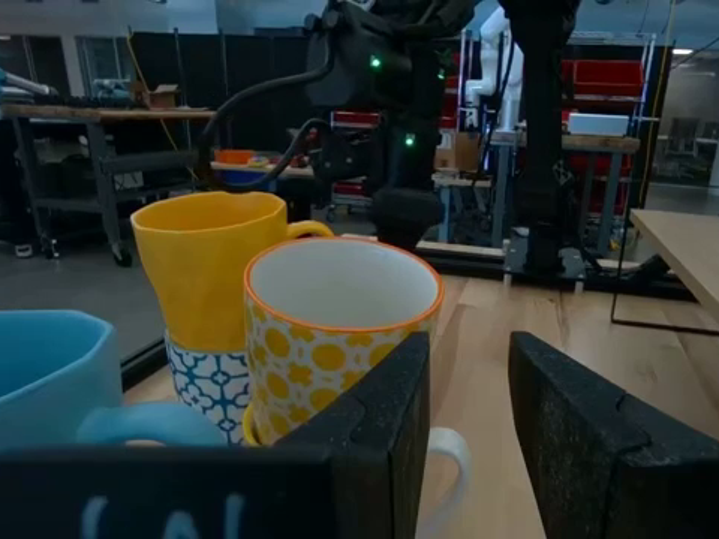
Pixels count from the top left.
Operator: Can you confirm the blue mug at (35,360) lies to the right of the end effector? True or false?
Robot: false
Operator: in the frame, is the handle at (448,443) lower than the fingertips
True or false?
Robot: True.
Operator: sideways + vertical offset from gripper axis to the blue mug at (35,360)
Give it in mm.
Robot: It's 139 mm left and 23 mm down.
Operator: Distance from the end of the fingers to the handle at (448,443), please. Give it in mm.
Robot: 145 mm in a straight line.
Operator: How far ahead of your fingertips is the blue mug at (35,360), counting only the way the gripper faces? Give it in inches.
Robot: About 1.5 in, forward only.
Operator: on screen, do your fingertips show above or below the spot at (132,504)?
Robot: The fingertips appear above the spot at (132,504) in the picture.
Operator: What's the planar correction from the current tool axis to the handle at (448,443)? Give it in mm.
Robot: You'd move 3 mm left and 105 mm down.
